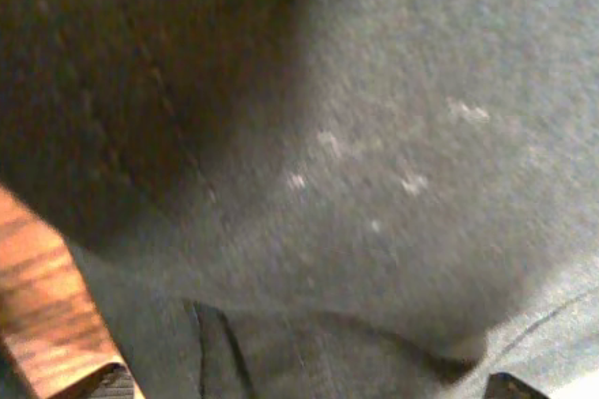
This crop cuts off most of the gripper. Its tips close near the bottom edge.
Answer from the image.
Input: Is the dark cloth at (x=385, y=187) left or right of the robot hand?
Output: right
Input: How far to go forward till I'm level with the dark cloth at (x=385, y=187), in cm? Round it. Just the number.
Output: 2
